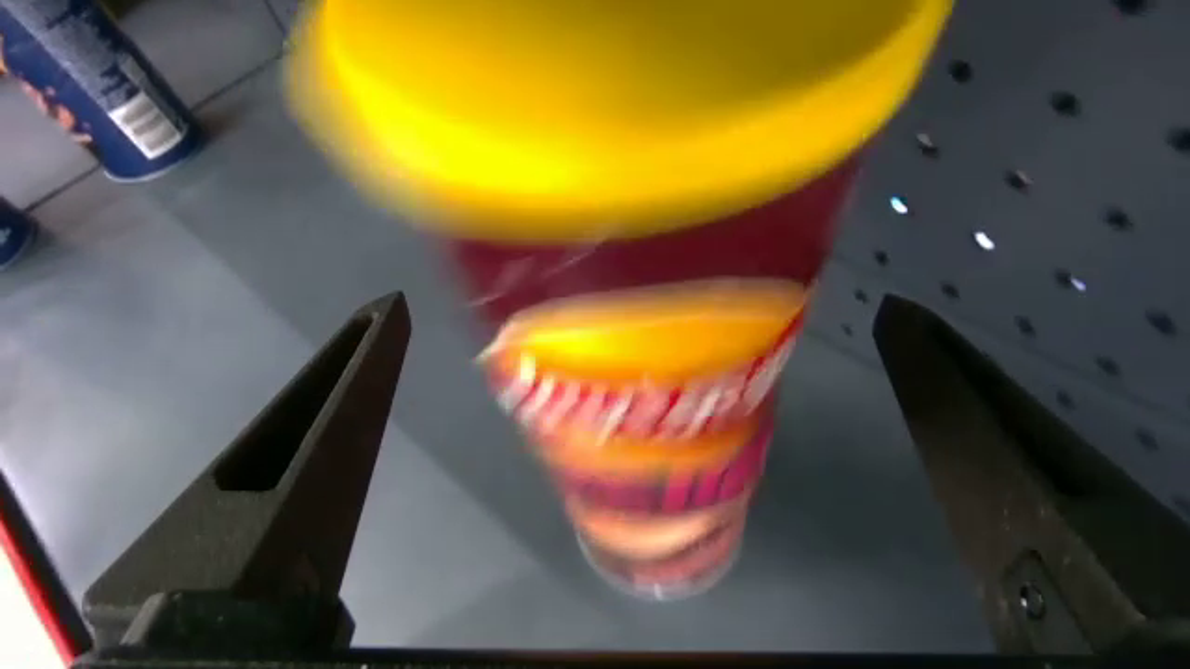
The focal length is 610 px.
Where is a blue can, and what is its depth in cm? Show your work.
Pixel: (88, 77)
Edges: (56, 120), (130, 41)
Span in the image = sqrt((130 - 56)**2 + (120 - 41)**2) = 108 px
Actual span ~ 6.4 cm
Distance from the camera = focal length * actual span / span in the image = 610 * 6.4 / 108 = 36.1 cm
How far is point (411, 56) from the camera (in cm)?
6.7
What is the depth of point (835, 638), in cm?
21.4
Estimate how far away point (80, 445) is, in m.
0.297
